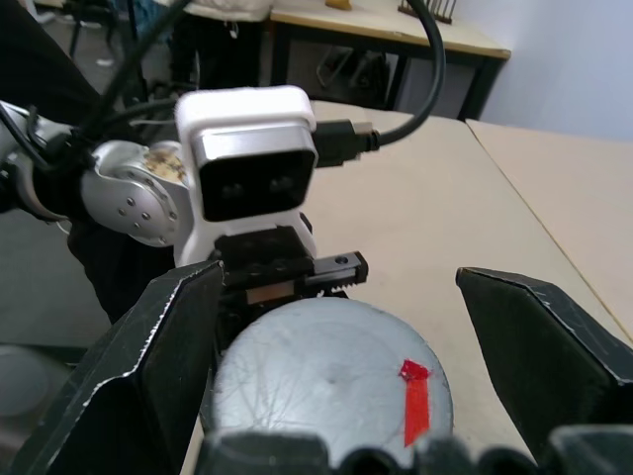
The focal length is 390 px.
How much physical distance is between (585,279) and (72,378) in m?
0.445

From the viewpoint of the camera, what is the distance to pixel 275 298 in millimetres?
155

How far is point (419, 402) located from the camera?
86mm

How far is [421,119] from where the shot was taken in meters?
0.178

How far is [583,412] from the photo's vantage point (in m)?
0.061

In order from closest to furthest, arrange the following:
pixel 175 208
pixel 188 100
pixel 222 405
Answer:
1. pixel 222 405
2. pixel 188 100
3. pixel 175 208

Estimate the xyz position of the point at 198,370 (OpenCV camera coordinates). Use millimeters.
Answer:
(-25, 30, 86)

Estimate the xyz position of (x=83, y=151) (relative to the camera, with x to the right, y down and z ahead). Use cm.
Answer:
(-12.8, -4.7, 21.6)

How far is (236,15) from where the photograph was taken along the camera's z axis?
46.41 inches

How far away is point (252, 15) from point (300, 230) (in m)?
1.216

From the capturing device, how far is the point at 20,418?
33.9 centimetres

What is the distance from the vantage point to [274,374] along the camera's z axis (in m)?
0.088

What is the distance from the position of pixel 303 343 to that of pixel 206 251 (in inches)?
3.17

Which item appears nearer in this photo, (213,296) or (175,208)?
(213,296)

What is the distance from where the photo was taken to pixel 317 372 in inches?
3.47

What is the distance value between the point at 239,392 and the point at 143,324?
31 millimetres

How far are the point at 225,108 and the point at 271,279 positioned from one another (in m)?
0.064

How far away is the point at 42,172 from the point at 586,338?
0.906ft

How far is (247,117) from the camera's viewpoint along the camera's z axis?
0.413ft

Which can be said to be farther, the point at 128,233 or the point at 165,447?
the point at 128,233

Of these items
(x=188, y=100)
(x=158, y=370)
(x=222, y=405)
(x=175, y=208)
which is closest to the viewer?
(x=158, y=370)

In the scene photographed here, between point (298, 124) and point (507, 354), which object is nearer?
point (507, 354)

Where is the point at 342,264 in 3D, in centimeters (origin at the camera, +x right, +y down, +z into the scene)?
(1.3, 1.2, 16.6)
